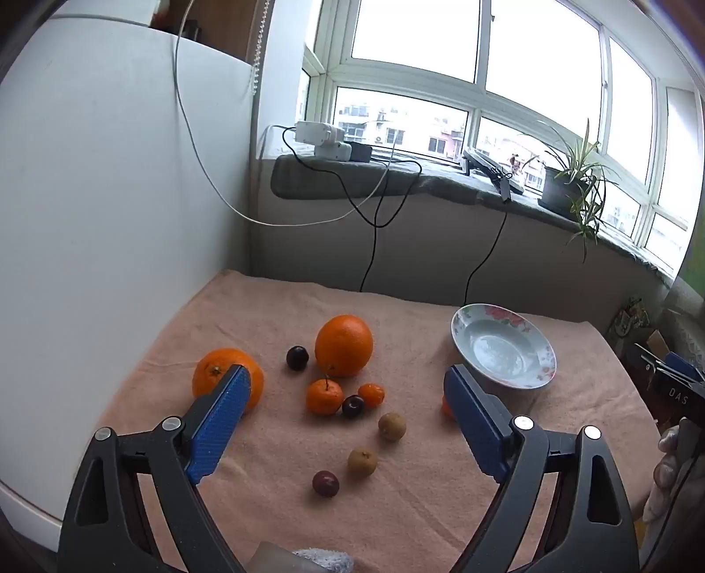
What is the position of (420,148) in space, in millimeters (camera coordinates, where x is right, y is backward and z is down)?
(354, -1148, -704)

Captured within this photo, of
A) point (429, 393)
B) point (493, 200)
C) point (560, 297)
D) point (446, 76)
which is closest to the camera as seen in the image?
point (429, 393)

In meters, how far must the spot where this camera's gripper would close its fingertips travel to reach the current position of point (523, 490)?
0.099

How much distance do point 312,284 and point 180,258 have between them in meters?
0.221

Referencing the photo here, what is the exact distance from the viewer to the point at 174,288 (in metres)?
0.322

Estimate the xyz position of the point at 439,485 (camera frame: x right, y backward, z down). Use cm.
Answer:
(8.6, -19.3, 17.8)

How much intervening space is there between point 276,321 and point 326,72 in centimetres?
115.7

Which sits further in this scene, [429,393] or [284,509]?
[429,393]

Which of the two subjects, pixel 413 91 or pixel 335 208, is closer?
pixel 335 208

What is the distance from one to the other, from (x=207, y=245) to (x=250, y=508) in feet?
1.248

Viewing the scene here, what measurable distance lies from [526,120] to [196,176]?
143.2 cm

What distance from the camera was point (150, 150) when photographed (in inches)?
8.25

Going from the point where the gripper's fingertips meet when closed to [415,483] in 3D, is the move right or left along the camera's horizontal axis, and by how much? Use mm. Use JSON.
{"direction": "right", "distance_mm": 62}

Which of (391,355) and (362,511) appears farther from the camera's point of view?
(391,355)

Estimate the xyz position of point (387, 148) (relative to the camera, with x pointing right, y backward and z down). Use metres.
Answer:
(0.196, -1.160, -0.697)

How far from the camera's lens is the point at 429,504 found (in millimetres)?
177

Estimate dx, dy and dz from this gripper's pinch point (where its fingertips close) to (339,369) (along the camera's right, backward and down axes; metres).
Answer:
(-0.008, -0.154, 0.048)

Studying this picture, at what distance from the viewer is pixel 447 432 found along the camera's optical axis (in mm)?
247

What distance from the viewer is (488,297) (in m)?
0.592

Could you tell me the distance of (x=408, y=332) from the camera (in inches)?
15.07

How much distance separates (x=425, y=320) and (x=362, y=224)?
23.6cm

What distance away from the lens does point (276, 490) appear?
17.9cm

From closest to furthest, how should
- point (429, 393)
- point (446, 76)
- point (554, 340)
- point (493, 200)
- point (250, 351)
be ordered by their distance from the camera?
point (429, 393) < point (250, 351) < point (554, 340) < point (493, 200) < point (446, 76)

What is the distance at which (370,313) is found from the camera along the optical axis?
407mm

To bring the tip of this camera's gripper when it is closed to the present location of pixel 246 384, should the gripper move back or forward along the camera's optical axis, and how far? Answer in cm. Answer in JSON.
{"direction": "back", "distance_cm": 2.5}

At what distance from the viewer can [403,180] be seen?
484 mm

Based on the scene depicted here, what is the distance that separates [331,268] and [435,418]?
39.9 cm
